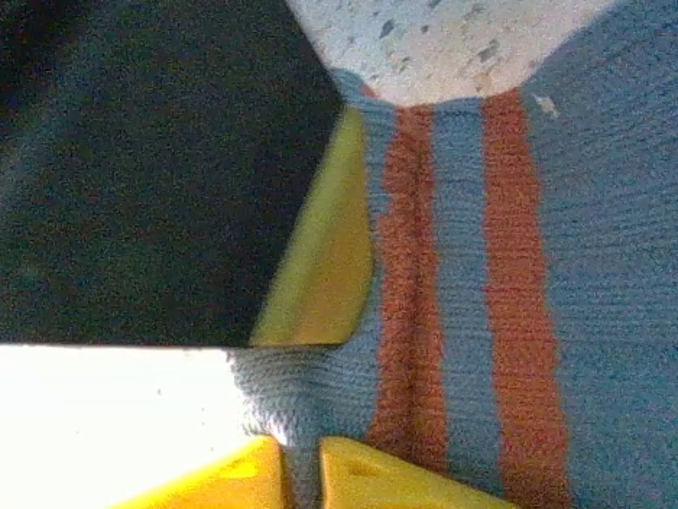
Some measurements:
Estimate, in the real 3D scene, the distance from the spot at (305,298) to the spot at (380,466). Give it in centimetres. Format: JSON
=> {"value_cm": 2.6}
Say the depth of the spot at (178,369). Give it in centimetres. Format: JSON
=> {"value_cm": 14.4}
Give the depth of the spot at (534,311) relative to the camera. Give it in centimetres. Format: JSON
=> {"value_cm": 8.9}
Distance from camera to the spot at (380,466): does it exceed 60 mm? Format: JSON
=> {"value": true}
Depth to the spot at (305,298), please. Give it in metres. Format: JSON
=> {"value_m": 0.077}
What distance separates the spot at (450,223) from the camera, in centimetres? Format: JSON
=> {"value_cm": 10.0}
